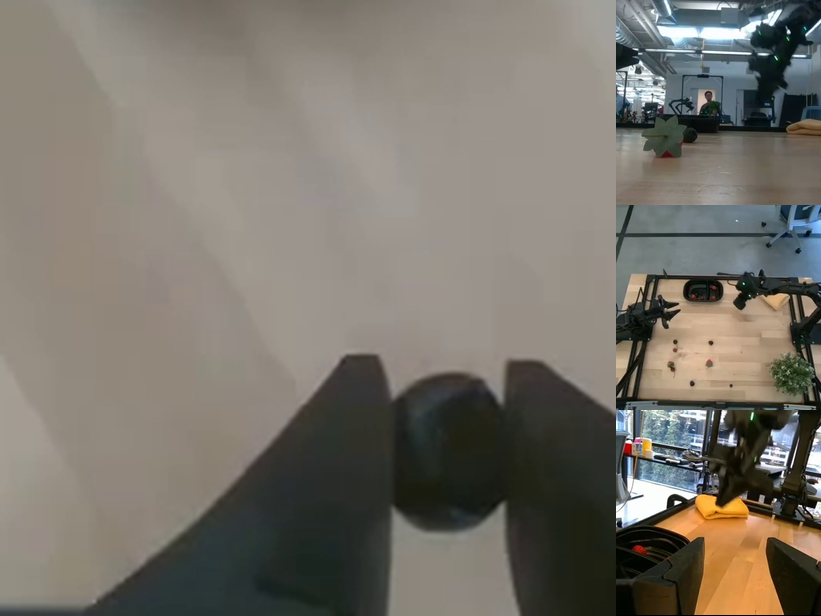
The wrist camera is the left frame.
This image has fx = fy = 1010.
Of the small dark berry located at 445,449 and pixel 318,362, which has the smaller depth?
small dark berry located at 445,449
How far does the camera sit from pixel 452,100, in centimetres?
20.8
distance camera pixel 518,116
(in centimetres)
20.7
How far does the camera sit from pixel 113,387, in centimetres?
20.8
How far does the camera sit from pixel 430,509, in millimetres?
99
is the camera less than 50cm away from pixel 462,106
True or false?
True
